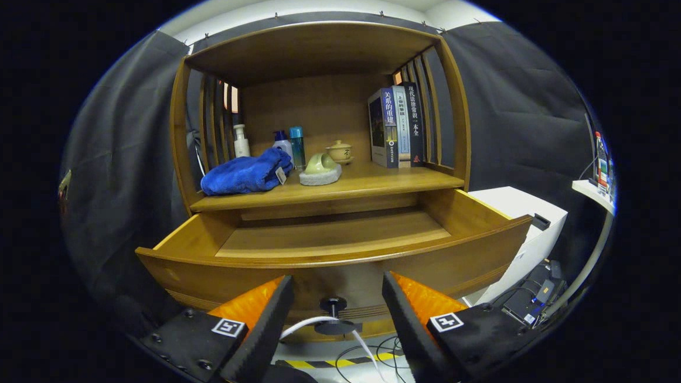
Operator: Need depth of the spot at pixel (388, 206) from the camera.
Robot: 51.8cm from the camera.
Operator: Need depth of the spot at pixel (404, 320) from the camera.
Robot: 7.7cm from the camera.
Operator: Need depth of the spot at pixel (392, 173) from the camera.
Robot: 43.4cm from the camera.
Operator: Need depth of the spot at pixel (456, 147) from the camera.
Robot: 34.1cm from the camera.
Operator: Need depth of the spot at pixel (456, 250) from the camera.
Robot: 15.0cm from the camera.
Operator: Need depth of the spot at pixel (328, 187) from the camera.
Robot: 36.0cm from the camera.
